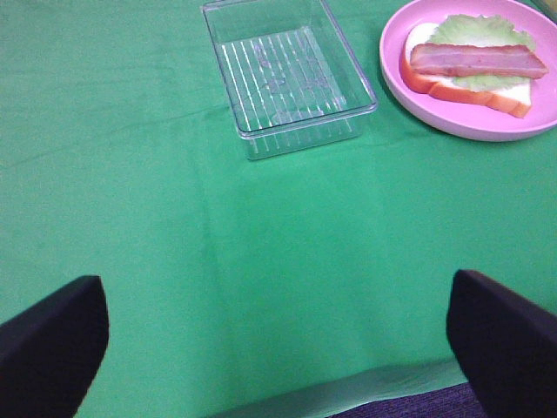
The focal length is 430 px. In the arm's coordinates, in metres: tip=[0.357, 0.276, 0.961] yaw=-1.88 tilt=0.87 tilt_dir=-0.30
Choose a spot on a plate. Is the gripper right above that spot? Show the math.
Plate: pixel (476, 122)
Going straight down, the gripper lands at: (272, 383)
Error right in the picture ≈ 0.204 m
Error up in the picture ≈ 0.242 m
Picture right, in the arm's axes = (cos(yaw), sin(yaw)) = (cos(-1.88), sin(-1.88)) = (-0.304, -0.953)
Picture up, in the arm's axes = (-sin(yaw), cos(yaw)) = (0.953, -0.304)
Move = error right × picture right + error up × picture up = 0.204 × (-0.304, -0.953) + 0.242 × (0.953, -0.304) = (0.169, -0.268) m
New position = tip + move = (0.357, 0.276) + (0.169, -0.268) = (0.526, 0.008) m
Length of the move = √(0.169² + (-0.268)²) = 0.317 m
Lined up (within 0.02 m)? 0.317 ≥ 0.02, so no
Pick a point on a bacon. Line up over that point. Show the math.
Bacon: pixel (430, 58)
Going straight down, the gripper lands at: (272, 383)
Error right in the picture ≈ 0.157 m
Error up in the picture ≈ 0.297 m
Picture right, in the arm's axes = (cos(yaw), sin(yaw)) = (cos(-1.88), sin(-1.88)) = (-0.304, -0.953)
Picture up, in the arm's axes = (-sin(yaw), cos(yaw)) = (0.953, -0.304)
Move = error right × picture right + error up × picture up = 0.157 × (-0.304, -0.953) + 0.297 × (0.953, -0.304) = (0.235, -0.240) m
New position = tip + move = (0.357, 0.276) + (0.235, -0.240) = (0.592, 0.036) m
Length of the move = √(0.235² + (-0.240)²) = 0.336 m
Lined up before the move (within 0.02 m)? 0.336 ≥ 0.02, so no
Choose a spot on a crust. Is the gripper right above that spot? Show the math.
Crust: pixel (419, 83)
Going straight down, the gripper lands at: (272, 383)
Error right in the picture ≈ 0.151 m
Error up in the picture ≈ 0.287 m
Picture right, in the arm's axes = (cos(yaw), sin(yaw)) = (cos(-1.88), sin(-1.88)) = (-0.304, -0.953)
Picture up, in the arm's axes = (-sin(yaw), cos(yaw)) = (0.953, -0.304)
Move = error right × picture right + error up × picture up = 0.151 × (-0.304, -0.953) + 0.287 × (0.953, -0.304) = (0.228, -0.231) m
New position = tip + move = (0.357, 0.276) + (0.228, -0.231) = (0.585, 0.045) m
Length of the move = √(0.228² + (-0.231)²) = 0.325 m
Lined up (within 0.02 m)? 0.325 ≥ 0.02, so no
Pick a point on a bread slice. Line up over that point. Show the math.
Bread slice: pixel (511, 100)
Going straight down, the gripper lands at: (272, 383)
Error right in the picture ≈ 0.237 m
Error up in the picture ≈ 0.258 m
Picture right, in the arm's axes = (cos(yaw), sin(yaw)) = (cos(-1.88), sin(-1.88)) = (-0.304, -0.953)
Picture up, in the arm's axes = (-sin(yaw), cos(yaw)) = (0.953, -0.304)
Move = error right × picture right + error up × picture up = 0.237 × (-0.304, -0.953) + 0.258 × (0.953, -0.304) = (0.174, -0.304) m
New position = tip + move = (0.357, 0.276) + (0.174, -0.304) = (0.531, -0.028) m
Length of the move = √(0.174² + (-0.304)²) = 0.350 m
Lined up before the move (within 0.02 m)? 0.350 ≥ 0.02, so no
